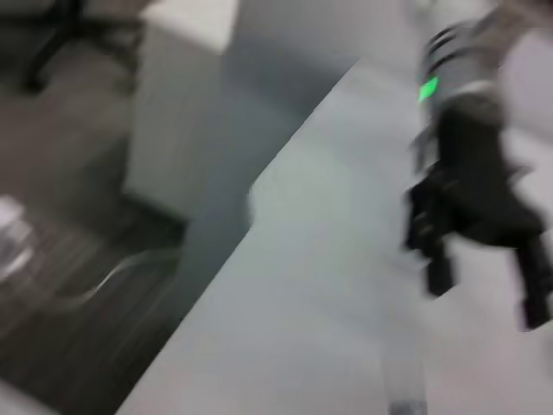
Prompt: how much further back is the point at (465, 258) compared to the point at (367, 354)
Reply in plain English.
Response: The point at (465, 258) sits deeper in the scene than the point at (367, 354), by 0.119 metres.

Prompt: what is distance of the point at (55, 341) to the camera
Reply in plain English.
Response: The z-distance from the camera to the point at (55, 341) is 1.190 metres.

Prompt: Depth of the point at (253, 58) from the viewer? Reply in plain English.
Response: The camera sees the point at (253, 58) at a depth of 0.878 metres.

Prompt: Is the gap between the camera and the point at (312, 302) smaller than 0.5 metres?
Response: Yes

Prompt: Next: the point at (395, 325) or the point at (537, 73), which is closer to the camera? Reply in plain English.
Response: Between the point at (537, 73) and the point at (395, 325), the nearer to the camera turns out to be the point at (395, 325).

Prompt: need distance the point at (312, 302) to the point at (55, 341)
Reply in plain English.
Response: Between the point at (312, 302) and the point at (55, 341), the distance is 0.969 metres.

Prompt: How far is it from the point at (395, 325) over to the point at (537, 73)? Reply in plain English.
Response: Straight-line distance, the point at (395, 325) to the point at (537, 73): 0.514 metres.

